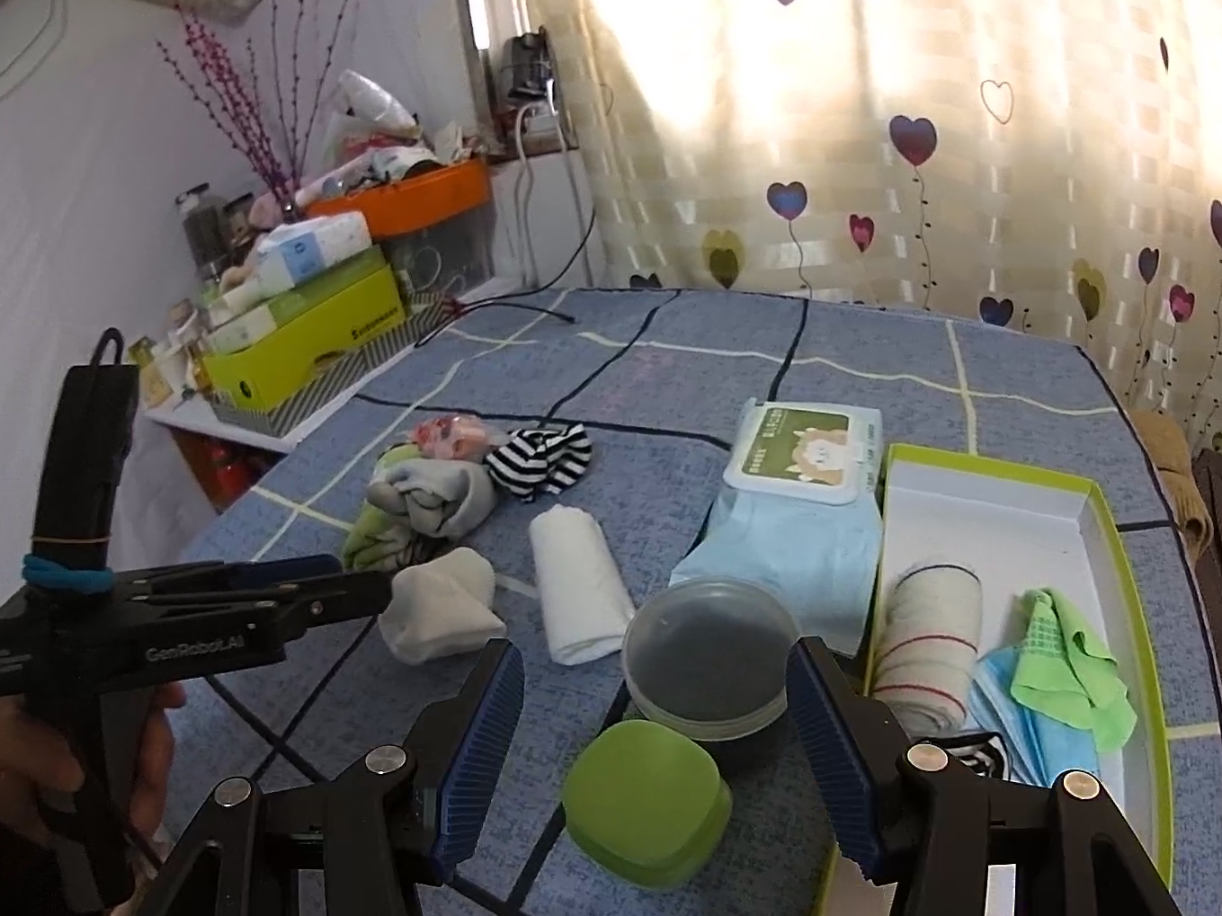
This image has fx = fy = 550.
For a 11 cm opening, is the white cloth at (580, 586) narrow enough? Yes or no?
yes
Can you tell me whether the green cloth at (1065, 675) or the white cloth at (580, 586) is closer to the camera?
the green cloth
